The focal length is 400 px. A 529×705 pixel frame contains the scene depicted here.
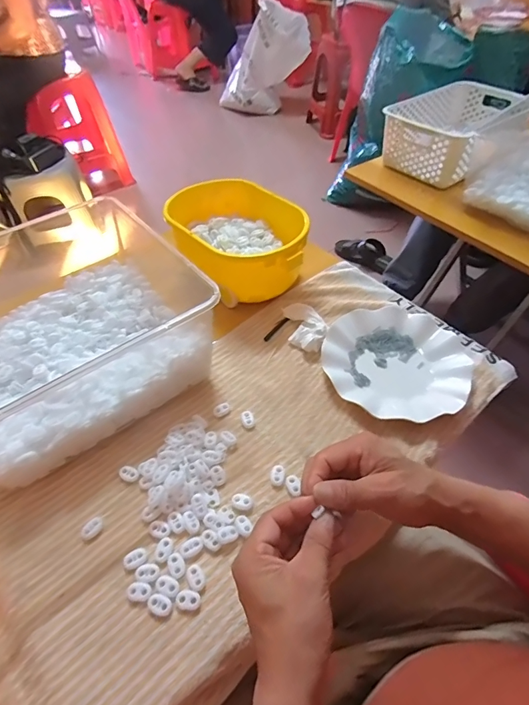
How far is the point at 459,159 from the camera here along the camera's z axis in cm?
79.3

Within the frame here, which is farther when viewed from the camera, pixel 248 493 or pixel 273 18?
pixel 273 18

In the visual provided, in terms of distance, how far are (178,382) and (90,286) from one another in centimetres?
22.1

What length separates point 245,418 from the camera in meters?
0.479

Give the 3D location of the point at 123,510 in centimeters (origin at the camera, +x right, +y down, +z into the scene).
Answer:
(-14.8, 16.6, 42.0)

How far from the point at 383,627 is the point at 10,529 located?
15.46 inches

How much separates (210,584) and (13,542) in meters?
0.201

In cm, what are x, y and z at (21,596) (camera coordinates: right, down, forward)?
(-22.3, 22.3, 36.8)

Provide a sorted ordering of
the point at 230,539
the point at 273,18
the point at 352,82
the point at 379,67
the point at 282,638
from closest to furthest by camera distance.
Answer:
1. the point at 282,638
2. the point at 230,539
3. the point at 379,67
4. the point at 352,82
5. the point at 273,18

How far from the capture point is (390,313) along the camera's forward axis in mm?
575

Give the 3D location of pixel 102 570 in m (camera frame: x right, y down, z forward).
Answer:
(-0.154, 0.207, 0.382)

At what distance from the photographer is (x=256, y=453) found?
45.6 cm

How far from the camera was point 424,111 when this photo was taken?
1.031m

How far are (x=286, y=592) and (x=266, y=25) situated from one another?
2.688 meters

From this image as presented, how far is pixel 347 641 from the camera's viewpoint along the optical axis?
42.1 cm

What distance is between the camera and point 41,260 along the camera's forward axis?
1.480 m

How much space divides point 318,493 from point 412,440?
0.587 ft

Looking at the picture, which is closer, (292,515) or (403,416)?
(292,515)

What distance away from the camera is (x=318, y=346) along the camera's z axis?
1.771ft

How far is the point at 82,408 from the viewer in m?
0.427

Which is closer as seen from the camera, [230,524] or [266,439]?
[230,524]

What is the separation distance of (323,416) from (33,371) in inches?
13.70

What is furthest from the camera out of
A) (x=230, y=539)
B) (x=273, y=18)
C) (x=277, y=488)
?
(x=273, y=18)
